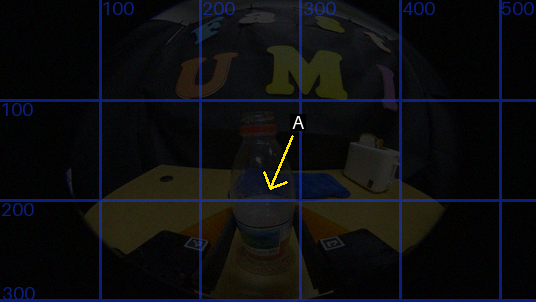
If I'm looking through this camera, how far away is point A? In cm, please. Point A lies at roughly 9.5cm from the camera.
